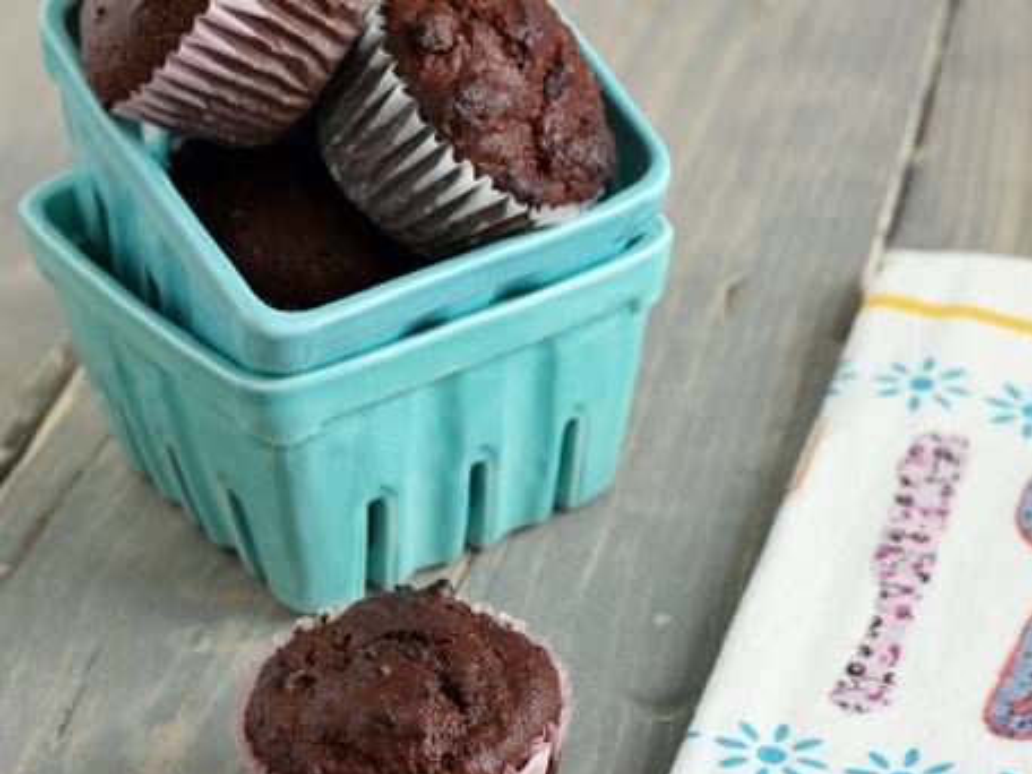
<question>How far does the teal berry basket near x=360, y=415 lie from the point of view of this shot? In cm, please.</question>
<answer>Its depth is about 69.5 cm.</answer>
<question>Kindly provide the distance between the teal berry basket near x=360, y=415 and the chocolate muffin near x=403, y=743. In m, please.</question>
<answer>About 0.087 m apart.</answer>
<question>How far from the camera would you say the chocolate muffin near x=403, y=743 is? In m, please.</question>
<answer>Its depth is about 0.643 m.</answer>
